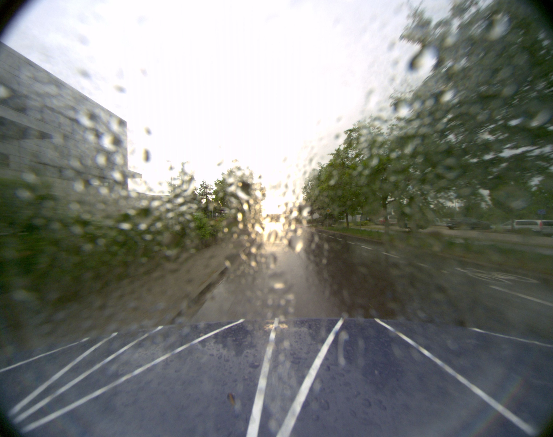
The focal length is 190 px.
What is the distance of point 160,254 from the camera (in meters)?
6.10

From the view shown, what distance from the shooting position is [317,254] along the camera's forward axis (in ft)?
29.6

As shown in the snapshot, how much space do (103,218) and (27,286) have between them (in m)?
14.3

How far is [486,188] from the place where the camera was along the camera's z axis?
7094 mm

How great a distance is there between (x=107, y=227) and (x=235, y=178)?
1094 inches

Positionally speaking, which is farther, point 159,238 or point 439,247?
point 439,247

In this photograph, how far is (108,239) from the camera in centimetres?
467

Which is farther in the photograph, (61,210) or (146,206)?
(146,206)

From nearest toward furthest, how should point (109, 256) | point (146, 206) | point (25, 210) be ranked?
point (25, 210)
point (109, 256)
point (146, 206)

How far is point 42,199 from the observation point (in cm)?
306

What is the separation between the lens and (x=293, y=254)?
29.0ft

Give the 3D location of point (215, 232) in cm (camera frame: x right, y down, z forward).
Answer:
(-360, 68, 1122)

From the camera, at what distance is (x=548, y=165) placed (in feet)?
18.2

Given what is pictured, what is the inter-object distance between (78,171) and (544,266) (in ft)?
82.8

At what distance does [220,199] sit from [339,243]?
80.4 ft

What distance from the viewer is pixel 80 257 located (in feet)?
12.8

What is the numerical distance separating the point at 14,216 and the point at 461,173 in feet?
34.3

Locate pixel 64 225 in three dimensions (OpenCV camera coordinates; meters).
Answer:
(-3.86, 0.09, 3.52)

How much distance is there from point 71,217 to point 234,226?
14245mm

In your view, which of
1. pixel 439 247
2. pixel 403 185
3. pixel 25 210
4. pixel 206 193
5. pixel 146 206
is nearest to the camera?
pixel 25 210

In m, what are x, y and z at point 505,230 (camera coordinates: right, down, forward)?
(26.32, 1.15, 22.46)

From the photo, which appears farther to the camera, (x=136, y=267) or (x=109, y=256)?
(x=136, y=267)

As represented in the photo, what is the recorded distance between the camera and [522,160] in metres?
5.36
